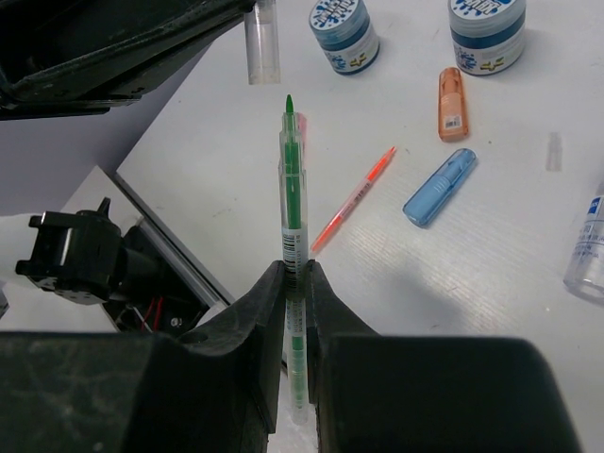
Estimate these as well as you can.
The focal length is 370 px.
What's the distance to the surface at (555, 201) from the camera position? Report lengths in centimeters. 30.2 cm
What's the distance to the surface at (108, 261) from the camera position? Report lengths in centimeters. 37.6 cm
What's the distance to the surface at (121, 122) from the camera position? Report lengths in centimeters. 63.4 cm
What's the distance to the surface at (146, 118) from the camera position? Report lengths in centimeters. 65.9 cm
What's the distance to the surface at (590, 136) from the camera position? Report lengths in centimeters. 30.8 cm
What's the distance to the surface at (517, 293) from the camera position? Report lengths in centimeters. 29.0 cm
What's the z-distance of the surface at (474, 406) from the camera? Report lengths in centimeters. 3.0 cm
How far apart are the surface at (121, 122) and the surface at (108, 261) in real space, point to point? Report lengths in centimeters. 35.5 cm
